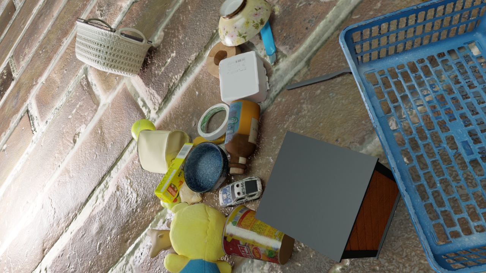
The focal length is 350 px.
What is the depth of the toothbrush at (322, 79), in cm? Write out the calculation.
Edges: (286, 88), (350, 70)
Physical size parallel to the image plane ≈ 13.5 cm
Size in the image = √((350 - 286)² + (88 - 70)²) = 66 px
Depth = focal length · physical size / size in the image = 350 · 13.5 / 66 = 71.6 cm
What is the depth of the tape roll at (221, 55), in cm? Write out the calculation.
Edges: (237, 46), (211, 75)
Physical size parallel to the image plane ≈ 9.6 cm
Size in the image = √((237 - 211)² + (75 - 46)²) = 39 px
Depth = focal length · physical size / size in the image = 350 · 9.6 / 39 = 86.2 cm
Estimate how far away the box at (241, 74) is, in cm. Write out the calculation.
Edges: (252, 50), (252, 101)
Physical size parallel to the image plane ≈ 11.7 cm
Size in the image = 101 - 50 = 51 px
Depth = focal length · physical size / size in the image = 350 · 11.7 / 51 = 80.3 cm
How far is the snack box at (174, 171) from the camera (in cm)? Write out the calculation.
Edges: (187, 142), (162, 202)
Physical size parallel to the image plane ≈ 15.0 cm
Size in the image = √((187 - 162)² + (202 - 142)²) = 65 px
Depth = focal length · physical size / size in the image = 350 · 15.0 / 65 = 80.8 cm
